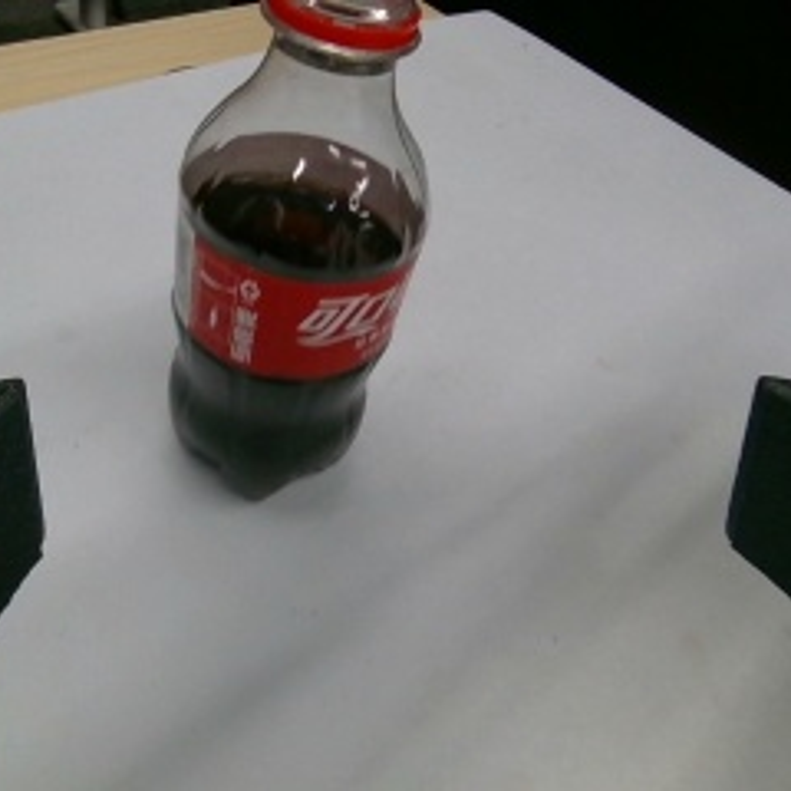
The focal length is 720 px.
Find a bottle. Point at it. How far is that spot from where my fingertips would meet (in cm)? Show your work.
Where the fingertips would meet: at (400, 408), depth ≈ 11.2 cm
Bottle: at (304, 186), depth ≈ 15.7 cm
Forward = object depth - fingertip depth = 15.7 - 11.2 = 4.5 cm
Right of the fingertips ≈ -1.7 cm
Down from the fingertips ≈ -4.8 cm
Distance = √(forward² + right² + down²) = √(4.5² + (-1.7)² + (-4.8)²) = 6.8 cm
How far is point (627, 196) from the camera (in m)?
0.402
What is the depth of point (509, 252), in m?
0.346
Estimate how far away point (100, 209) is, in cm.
30.9
